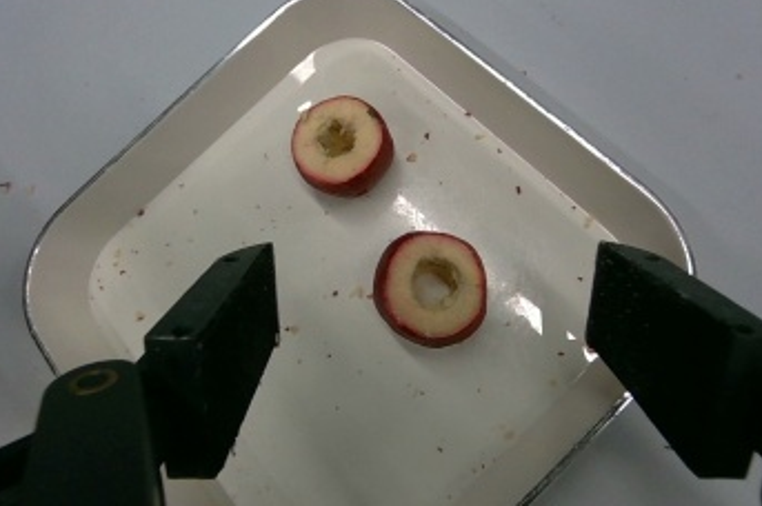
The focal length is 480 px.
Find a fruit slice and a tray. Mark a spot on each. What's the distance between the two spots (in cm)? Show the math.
Fruit slice: at (427, 274), depth ≈ 12.6 cm
Tray: at (389, 422), depth ≈ 13.3 cm
Difference across the image ≈ 4.3 cm
Depth difference = 13.3 - 12.6 = 0.7 cm
Distance = sqrt(difference across the image^2 + depth difference^2) = sqrt(4.3^2 + 0.7^2) = 4.4 cm
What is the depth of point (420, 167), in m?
0.150
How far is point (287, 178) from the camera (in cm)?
15.7
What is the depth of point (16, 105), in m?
0.191
